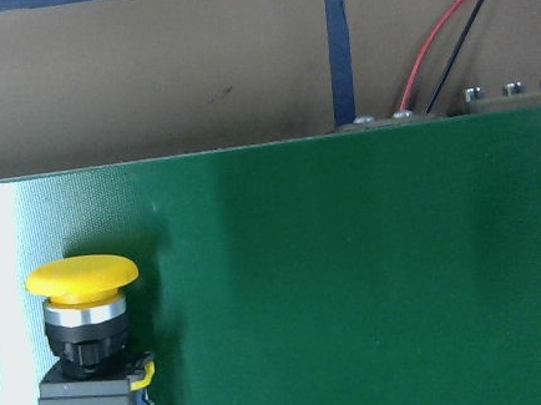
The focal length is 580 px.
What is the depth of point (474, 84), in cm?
27.6
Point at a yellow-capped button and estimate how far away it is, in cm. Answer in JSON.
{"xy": [79, 282], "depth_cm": 20.4}
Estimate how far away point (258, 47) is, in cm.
28.2
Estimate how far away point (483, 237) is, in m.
0.214
